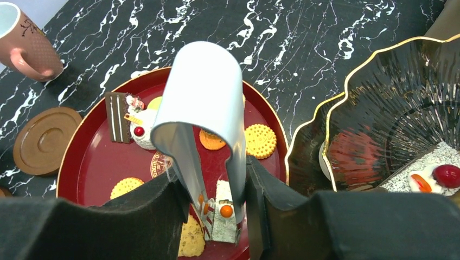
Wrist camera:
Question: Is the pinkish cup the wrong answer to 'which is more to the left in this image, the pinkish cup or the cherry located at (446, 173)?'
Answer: No

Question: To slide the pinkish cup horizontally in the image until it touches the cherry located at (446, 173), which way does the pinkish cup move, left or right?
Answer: Right

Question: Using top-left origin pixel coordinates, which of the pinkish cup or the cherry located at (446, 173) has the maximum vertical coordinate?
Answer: The cherry

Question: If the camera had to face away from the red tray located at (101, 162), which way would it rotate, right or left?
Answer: Right

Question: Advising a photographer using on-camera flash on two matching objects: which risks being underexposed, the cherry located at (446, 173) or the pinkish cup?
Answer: The pinkish cup

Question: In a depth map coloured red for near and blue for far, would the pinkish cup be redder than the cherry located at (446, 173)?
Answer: No

